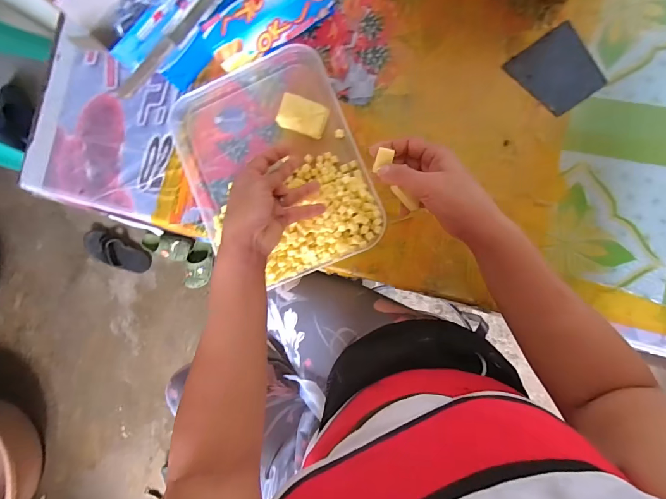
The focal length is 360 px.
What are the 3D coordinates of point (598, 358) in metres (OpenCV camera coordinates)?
(0.249, 0.103, 0.337)

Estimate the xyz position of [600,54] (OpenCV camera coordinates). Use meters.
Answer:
(0.345, -0.252, 0.463)

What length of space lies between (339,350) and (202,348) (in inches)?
8.58

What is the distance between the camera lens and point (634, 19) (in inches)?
18.19

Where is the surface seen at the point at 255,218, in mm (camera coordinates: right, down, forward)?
(-80, -32, 371)

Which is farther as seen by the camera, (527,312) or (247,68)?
(247,68)

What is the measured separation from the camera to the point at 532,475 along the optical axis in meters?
0.20

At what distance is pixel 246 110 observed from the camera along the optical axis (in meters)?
0.53

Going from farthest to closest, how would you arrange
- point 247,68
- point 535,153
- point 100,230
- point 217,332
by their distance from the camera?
point 100,230
point 247,68
point 535,153
point 217,332

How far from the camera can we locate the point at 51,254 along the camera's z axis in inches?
58.74

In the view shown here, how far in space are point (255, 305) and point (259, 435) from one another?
12.9 centimetres

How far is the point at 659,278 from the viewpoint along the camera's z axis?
435 mm

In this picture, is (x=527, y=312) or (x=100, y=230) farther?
(x=100, y=230)

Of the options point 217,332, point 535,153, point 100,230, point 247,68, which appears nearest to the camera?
point 217,332

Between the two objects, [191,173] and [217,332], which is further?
[191,173]

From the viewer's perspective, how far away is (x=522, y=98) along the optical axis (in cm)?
47.5

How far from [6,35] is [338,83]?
1583 millimetres

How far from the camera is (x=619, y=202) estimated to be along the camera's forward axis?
445 mm

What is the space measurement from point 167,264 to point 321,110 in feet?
3.47

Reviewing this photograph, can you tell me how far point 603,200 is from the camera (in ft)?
1.47

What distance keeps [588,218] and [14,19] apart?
2.06 metres

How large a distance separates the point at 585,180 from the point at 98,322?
1571 millimetres

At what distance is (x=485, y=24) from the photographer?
1.597ft
